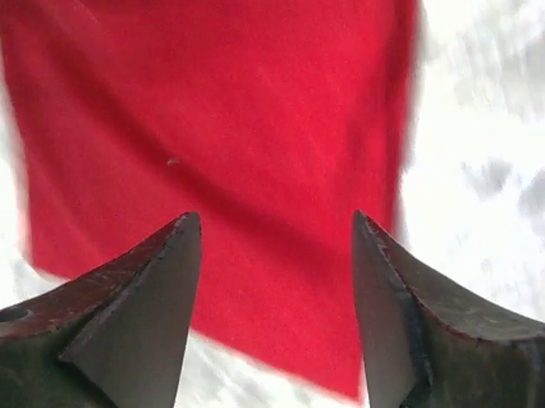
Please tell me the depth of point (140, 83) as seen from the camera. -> 279 millimeters
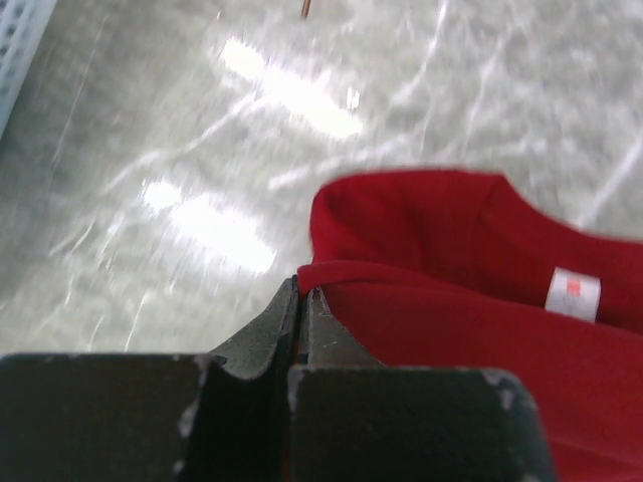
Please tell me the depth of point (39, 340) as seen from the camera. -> 262 millimeters
